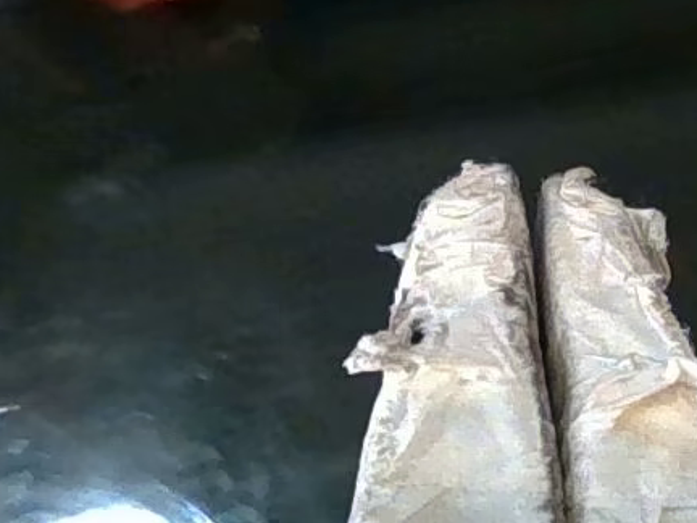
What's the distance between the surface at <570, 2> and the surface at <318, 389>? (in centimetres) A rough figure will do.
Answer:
Somewhere around 17 cm.
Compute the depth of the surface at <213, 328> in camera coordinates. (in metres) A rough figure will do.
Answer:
Close to 0.39 m.
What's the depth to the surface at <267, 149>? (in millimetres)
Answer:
Maybe 409 mm.
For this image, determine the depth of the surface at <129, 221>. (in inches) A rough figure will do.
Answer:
I'd estimate 16 in.
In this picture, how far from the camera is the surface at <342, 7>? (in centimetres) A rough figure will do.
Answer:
It's about 42 cm away.
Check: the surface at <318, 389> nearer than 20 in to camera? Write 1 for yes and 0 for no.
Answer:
1
